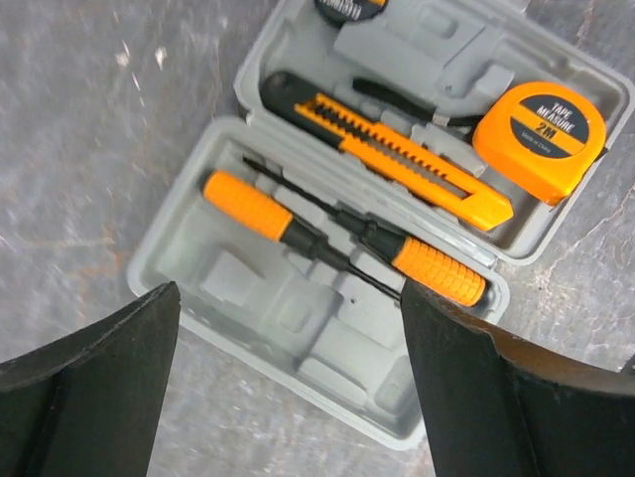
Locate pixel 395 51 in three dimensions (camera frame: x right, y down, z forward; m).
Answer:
(0.044, -0.107, 0.249)

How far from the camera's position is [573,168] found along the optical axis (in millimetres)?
225

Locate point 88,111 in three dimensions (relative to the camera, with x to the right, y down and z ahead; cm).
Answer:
(-14.8, -8.2, 26.9)

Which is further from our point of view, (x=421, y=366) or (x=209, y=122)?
(x=209, y=122)

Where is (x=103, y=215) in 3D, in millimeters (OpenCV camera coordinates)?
(-139, -15, 272)

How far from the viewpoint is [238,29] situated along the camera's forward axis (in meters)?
0.27

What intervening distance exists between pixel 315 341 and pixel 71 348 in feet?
0.63

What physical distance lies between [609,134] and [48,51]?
0.34 metres

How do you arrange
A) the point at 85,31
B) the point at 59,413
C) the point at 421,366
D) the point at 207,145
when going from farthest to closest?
the point at 85,31 > the point at 207,145 > the point at 421,366 > the point at 59,413

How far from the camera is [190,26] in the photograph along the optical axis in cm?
26.7

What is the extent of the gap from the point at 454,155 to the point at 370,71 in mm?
69

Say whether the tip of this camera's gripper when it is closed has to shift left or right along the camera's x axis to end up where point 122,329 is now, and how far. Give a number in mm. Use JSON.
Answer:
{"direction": "left", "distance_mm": 36}

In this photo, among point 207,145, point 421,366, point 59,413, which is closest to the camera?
point 59,413

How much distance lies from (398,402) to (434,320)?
0.17 meters

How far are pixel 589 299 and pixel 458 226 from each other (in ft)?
0.34

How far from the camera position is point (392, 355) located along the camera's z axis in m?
0.27

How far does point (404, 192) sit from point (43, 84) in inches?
9.43

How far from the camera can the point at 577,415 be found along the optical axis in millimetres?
59

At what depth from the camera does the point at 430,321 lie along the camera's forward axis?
12.0cm

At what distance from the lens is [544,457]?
6.8 cm

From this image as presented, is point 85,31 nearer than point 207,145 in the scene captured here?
No

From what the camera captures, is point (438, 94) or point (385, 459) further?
point (385, 459)

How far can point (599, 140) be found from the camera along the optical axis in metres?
0.23

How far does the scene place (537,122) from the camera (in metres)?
0.23

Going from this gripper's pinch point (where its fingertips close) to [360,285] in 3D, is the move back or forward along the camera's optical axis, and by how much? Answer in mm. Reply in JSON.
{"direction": "forward", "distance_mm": 105}

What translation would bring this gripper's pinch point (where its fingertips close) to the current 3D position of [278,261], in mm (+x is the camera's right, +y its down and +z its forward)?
(-15, -4, 117)

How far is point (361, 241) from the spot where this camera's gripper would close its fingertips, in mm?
113
